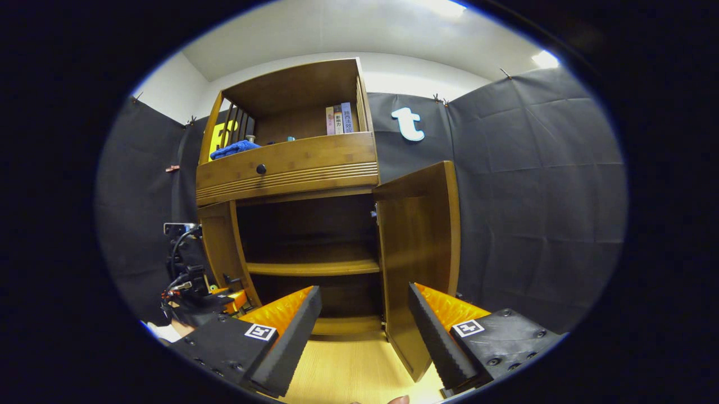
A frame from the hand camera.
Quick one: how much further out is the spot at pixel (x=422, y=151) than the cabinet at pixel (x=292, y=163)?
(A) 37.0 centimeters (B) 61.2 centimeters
B
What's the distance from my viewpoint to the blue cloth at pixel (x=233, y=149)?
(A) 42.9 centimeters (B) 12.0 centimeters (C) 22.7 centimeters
A
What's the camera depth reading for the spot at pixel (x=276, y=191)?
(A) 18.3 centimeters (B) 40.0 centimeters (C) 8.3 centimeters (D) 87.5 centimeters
B
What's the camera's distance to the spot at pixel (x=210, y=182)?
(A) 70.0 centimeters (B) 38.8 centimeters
B
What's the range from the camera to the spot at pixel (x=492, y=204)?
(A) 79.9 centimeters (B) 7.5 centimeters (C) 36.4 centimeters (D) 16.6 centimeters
A
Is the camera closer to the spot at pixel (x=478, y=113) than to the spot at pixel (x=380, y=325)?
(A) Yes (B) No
B
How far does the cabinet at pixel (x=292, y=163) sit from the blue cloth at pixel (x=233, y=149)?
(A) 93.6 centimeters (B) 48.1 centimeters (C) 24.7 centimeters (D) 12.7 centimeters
C
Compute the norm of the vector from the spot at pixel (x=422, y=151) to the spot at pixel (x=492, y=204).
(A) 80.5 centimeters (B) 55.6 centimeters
B
